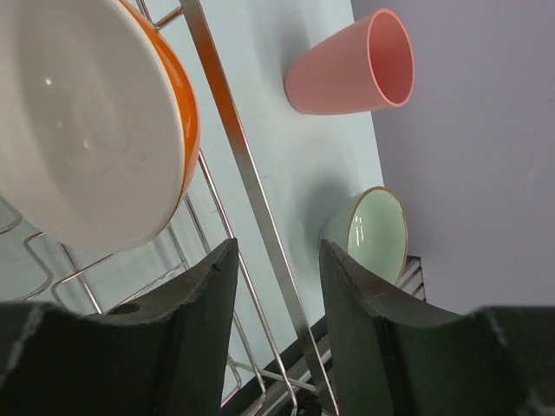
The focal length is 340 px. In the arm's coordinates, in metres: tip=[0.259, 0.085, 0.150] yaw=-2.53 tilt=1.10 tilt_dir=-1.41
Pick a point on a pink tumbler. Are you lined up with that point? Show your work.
Pink tumbler: pixel (359, 71)
Where the gripper would land, going straight down: (162, 240)
Offset right in the picture ≈ 0.121 m
Offset up in the picture ≈ 0.133 m
Picture right, in the arm's axes = (cos(yaw), sin(yaw)) = (cos(-2.53), sin(-2.53)) = (-0.819, -0.574)
Picture up, in the arm's axes = (-sin(yaw), cos(yaw)) = (0.574, -0.819)
Move = offset right · picture right + offset up · picture up = 0.121 · (-0.819, -0.574) + 0.133 · (0.574, -0.819) = (-0.023, -0.178) m
New position = tip + move = (0.259, 0.085) + (-0.023, -0.178) = (0.236, -0.093) m
Length of the move = √((-0.023)² + (-0.178)²) = 0.179 m
Lined up (within 0.02 m)? 0.179 ≥ 0.02, so no
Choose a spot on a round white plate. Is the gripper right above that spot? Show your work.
Round white plate: pixel (93, 152)
Where the gripper would land, going straight down: (162, 240)
Offset right in the picture ≈ -0.069 m
Offset up in the picture ≈ 0.039 m
Picture right, in the arm's axes = (cos(yaw), sin(yaw)) = (cos(-2.53), sin(-2.53)) = (-0.819, -0.574)
Picture up, in the arm's axes = (-sin(yaw), cos(yaw)) = (0.574, -0.819)
Move = offset right · picture right + offset up · picture up = -0.069 · (-0.819, -0.574) + 0.039 · (0.574, -0.819) = (0.079, 0.008) m
New position = tip + move = (0.259, 0.085) + (0.079, 0.008) = (0.338, 0.093) m
Length of the move = √(0.079² + 0.008²) = 0.079 m
Lined up (within 0.02 m)? 0.079 ≥ 0.02, so no
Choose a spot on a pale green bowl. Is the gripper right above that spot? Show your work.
Pale green bowl: pixel (367, 227)
Where the gripper would land, going straight down: (162, 240)
Offset right in the picture ≈ 0.231 m
Offset up in the picture ≈ 0.008 m
Picture right, in the arm's axes = (cos(yaw), sin(yaw)) = (cos(-2.53), sin(-2.53)) = (-0.819, -0.574)
Picture up, in the arm's axes = (-sin(yaw), cos(yaw)) = (0.574, -0.819)
Move = offset right · picture right + offset up · picture up = 0.231 · (-0.819, -0.574) + 0.008 · (0.574, -0.819) = (-0.185, -0.139) m
New position = tip + move = (0.259, 0.085) + (-0.185, -0.139) = (0.074, -0.054) m
Length of the move = √((-0.185)² + (-0.139)²) = 0.231 m
Lined up (within 0.02 m)? 0.231 ≥ 0.02, so no
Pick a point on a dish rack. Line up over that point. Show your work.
Dish rack: pixel (278, 390)
Where the gripper would land, going straight down: (162, 240)
Offset right in the picture ≈ 0.128 m
Offset up in the picture ≈ -0.158 m
Picture right, in the arm's axes = (cos(yaw), sin(yaw)) = (cos(-2.53), sin(-2.53)) = (-0.819, -0.574)
Picture up, in the arm's axes = (-sin(yaw), cos(yaw)) = (0.574, -0.819)
Move = offset right · picture right + offset up · picture up = 0.128 · (-0.819, -0.574) + (-0.158) · (0.574, -0.819) = (-0.196, 0.056) m
New position = tip + move = (0.259, 0.085) + (-0.196, 0.056) = (0.063, 0.141) m
Length of the move = √((-0.196)² + 0.056²) = 0.204 m
Lined up to begin with (within 0.02 m)? 0.204 ≥ 0.02, so no
